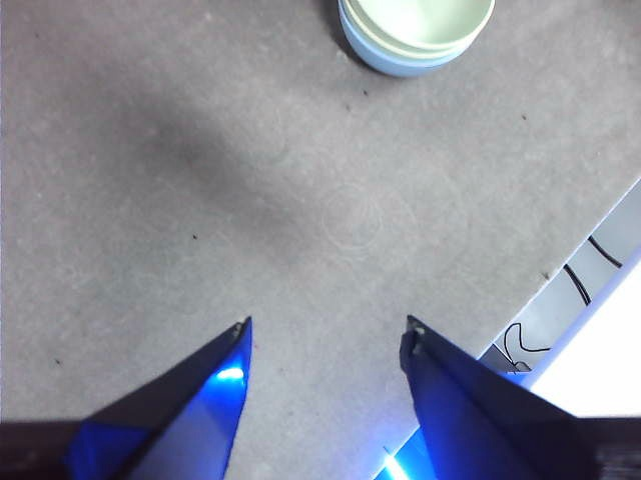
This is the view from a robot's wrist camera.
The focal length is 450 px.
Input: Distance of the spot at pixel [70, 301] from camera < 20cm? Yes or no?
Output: No.
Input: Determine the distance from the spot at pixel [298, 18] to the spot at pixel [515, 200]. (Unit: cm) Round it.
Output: 29cm.
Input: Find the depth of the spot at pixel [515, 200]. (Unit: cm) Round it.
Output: 46cm.
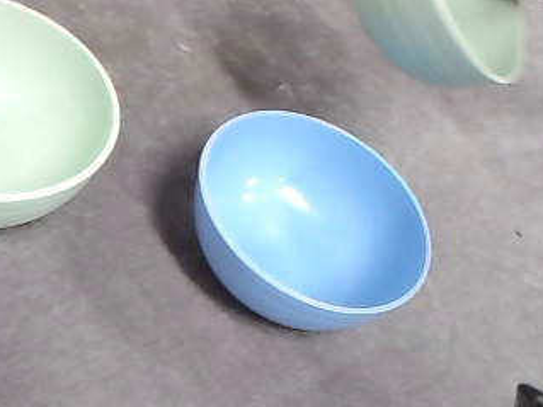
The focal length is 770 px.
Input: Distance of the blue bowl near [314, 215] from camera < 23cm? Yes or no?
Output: No.
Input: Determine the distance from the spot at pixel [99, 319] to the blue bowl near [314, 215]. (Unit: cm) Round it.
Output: 15cm.
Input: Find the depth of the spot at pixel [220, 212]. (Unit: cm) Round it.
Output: 44cm.
